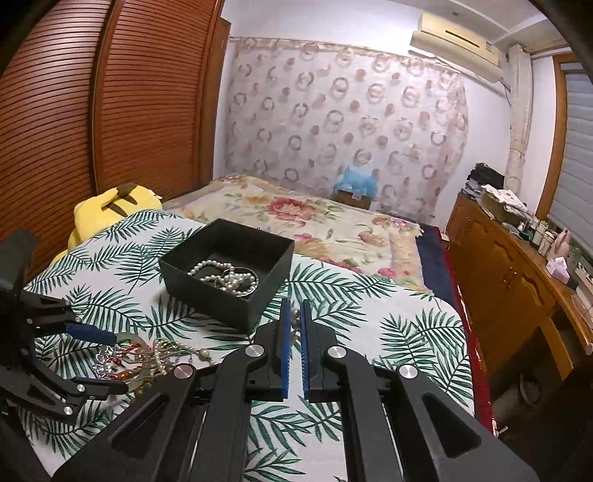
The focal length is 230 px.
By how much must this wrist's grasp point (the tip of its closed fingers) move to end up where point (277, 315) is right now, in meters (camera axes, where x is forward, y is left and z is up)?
(0.136, 0.023, -0.042)

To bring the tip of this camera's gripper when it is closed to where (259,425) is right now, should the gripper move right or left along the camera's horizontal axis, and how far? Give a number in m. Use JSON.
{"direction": "left", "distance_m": 0.032}

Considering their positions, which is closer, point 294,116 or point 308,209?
point 308,209

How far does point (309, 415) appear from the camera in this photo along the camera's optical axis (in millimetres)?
166

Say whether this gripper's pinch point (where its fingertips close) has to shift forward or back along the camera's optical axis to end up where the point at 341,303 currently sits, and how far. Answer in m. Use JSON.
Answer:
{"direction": "forward", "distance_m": 0.166}

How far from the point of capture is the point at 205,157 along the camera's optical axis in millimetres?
1483

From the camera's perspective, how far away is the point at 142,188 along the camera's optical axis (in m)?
0.678

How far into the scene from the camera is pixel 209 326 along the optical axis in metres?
0.236

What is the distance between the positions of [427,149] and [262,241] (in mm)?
1979

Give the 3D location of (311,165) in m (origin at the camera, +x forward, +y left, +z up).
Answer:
(2.038, -0.155, 0.793)

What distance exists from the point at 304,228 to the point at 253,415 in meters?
0.960

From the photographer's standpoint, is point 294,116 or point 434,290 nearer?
point 434,290

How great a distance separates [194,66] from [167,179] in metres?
0.688

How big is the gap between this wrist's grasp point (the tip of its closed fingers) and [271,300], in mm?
155

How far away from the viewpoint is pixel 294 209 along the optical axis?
4.127 ft

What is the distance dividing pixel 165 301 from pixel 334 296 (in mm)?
226

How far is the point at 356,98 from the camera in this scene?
1.624 metres

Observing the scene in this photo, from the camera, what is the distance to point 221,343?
0.220 meters

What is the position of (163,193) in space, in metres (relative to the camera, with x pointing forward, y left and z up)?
(1.088, 0.733, 0.313)

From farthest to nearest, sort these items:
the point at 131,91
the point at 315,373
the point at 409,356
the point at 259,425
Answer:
the point at 131,91, the point at 409,356, the point at 259,425, the point at 315,373

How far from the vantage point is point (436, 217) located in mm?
1884

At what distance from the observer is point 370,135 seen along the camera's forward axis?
176.7cm

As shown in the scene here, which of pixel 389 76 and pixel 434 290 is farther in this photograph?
pixel 389 76

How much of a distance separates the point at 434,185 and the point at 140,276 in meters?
2.181

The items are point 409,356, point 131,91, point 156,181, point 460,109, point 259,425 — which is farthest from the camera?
point 460,109

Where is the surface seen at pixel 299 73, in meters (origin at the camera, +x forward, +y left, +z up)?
(1.616, -0.039, 1.606)

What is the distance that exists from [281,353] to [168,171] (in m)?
1.300
